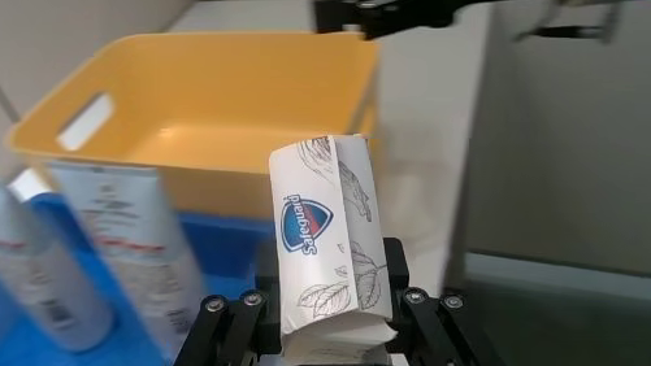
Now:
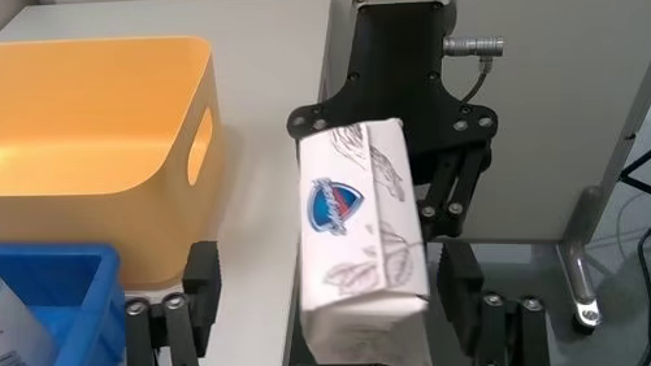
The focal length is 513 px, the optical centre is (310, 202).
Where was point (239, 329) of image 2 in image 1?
hidden
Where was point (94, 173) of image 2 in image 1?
[253, 157]
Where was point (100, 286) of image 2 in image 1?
hidden
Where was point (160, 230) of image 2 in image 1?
hidden
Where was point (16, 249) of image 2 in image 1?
[190, 217]
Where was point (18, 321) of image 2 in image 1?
[194, 281]
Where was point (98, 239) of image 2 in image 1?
[262, 217]
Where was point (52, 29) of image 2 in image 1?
[219, 23]
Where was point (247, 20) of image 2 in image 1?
hidden
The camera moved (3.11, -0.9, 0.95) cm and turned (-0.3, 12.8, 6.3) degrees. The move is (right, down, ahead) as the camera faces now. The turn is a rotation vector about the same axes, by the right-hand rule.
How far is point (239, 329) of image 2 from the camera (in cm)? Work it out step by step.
Same point in image 1: hidden, so can't triangulate
Depth by eye ≈ 39.7 cm
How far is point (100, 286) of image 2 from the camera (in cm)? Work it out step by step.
Same point in image 1: hidden, so can't triangulate
Depth by eye ≈ 34.1 cm
